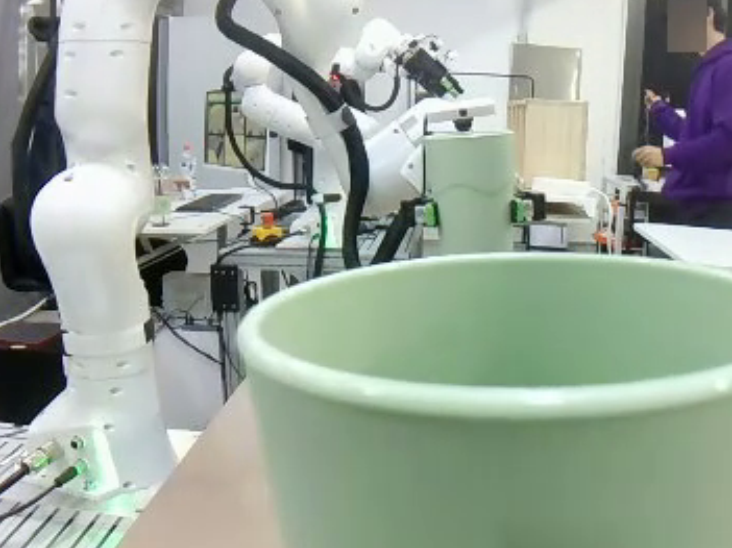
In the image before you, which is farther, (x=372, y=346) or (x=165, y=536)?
(x=165, y=536)

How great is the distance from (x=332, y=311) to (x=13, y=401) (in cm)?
227.8

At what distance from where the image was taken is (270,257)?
2310 mm

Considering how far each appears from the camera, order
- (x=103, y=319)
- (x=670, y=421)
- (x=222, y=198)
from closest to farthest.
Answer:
1. (x=670, y=421)
2. (x=103, y=319)
3. (x=222, y=198)

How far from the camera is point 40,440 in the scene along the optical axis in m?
0.876

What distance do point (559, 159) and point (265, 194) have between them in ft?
4.276

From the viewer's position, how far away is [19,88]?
4.017m

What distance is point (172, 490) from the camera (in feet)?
2.078

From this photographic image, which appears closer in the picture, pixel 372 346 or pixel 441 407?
pixel 441 407

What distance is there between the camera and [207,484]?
2.119 ft

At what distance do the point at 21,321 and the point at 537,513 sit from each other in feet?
8.775

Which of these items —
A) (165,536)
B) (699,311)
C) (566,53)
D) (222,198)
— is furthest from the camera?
(566,53)

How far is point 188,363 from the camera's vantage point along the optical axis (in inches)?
101.21

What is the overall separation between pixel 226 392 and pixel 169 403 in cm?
23.4

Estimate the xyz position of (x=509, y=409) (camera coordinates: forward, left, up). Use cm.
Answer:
(6.6, -1.3, -1.2)

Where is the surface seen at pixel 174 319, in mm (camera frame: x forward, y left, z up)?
(2550, 667, -149)

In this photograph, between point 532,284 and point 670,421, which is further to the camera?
point 532,284

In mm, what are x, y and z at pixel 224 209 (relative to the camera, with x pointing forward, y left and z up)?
(2785, 533, 245)

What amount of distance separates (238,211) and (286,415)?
8.844 ft

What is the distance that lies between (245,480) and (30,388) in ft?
5.511

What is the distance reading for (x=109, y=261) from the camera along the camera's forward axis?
81.1cm

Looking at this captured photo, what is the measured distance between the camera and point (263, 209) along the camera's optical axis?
9.099 ft

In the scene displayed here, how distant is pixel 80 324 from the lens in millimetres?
844
